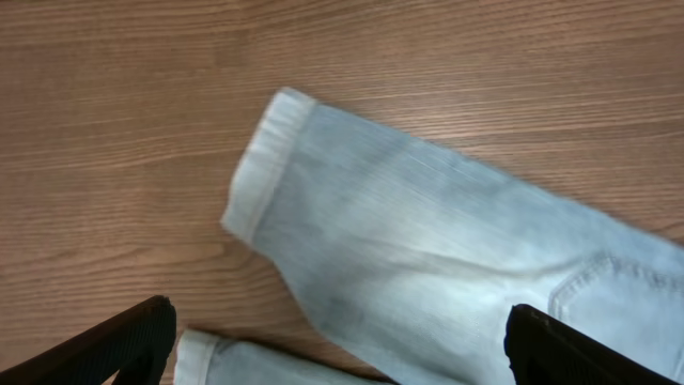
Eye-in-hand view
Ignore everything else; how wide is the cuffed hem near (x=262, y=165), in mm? 42mm.
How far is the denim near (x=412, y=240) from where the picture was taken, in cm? 33.4cm.
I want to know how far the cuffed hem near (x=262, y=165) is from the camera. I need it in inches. 13.3in.
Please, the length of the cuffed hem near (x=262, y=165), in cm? 15.2cm.
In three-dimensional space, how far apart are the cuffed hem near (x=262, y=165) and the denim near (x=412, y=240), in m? 0.162m.
